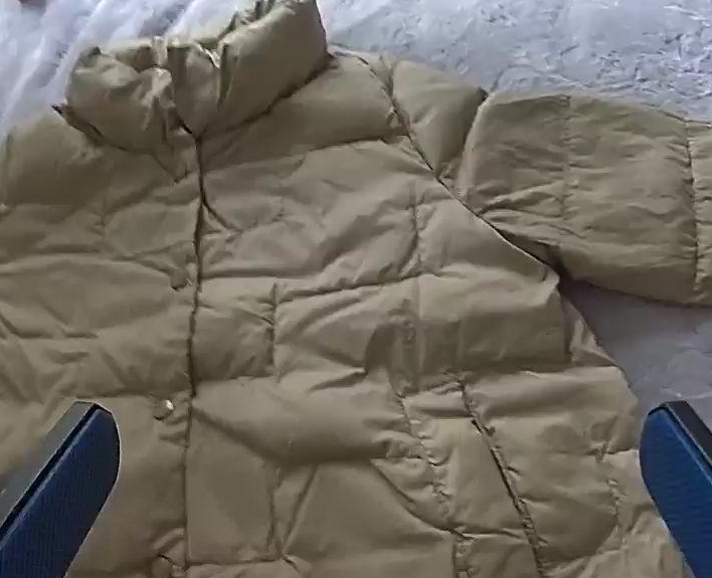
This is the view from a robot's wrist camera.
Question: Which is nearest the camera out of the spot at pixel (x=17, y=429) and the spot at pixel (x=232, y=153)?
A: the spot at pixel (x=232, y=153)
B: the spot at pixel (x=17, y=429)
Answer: B

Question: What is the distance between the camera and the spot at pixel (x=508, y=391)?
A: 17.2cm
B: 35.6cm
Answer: B

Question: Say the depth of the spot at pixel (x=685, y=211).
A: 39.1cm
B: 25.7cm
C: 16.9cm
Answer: A

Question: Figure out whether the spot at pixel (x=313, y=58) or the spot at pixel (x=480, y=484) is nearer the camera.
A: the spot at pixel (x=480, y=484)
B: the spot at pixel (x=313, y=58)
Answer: A

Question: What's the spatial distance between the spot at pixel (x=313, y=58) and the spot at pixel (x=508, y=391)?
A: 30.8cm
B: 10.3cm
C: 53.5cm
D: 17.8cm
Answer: A

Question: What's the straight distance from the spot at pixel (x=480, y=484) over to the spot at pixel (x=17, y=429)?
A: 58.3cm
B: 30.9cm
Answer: B

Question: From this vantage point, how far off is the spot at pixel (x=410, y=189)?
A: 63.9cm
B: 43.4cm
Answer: B

